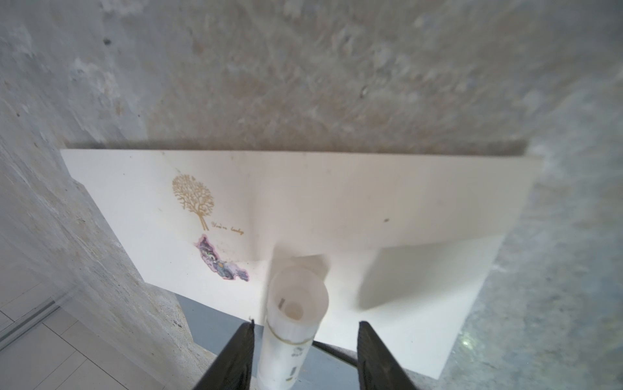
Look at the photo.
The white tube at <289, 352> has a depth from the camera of 9.8 centimetres.
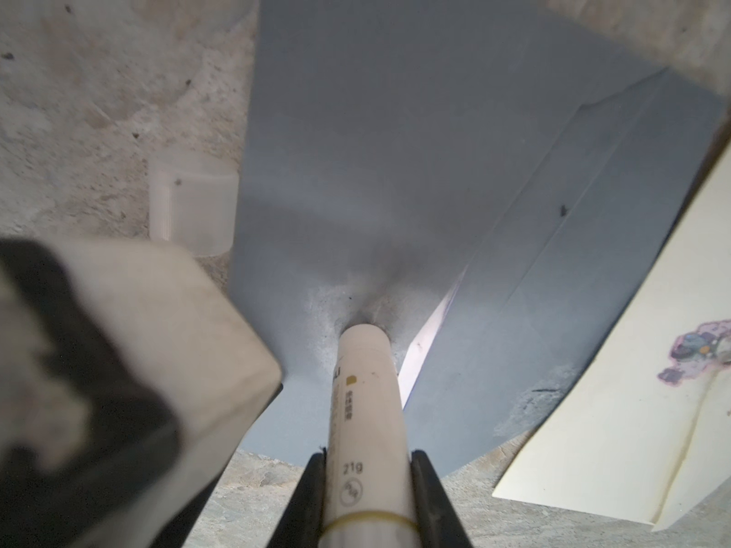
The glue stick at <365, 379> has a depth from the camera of 9.7 centimetres.
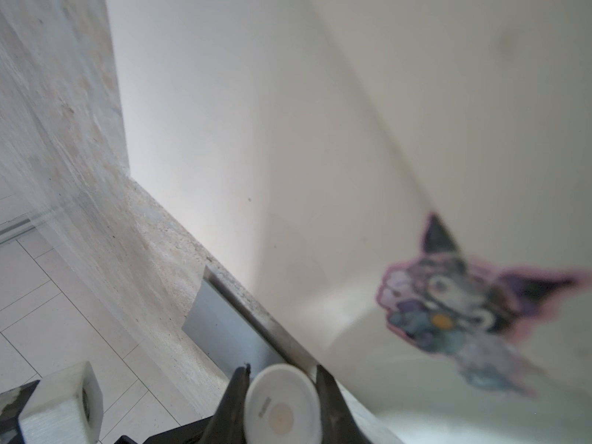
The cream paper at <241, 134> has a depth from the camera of 5.8 centimetres.
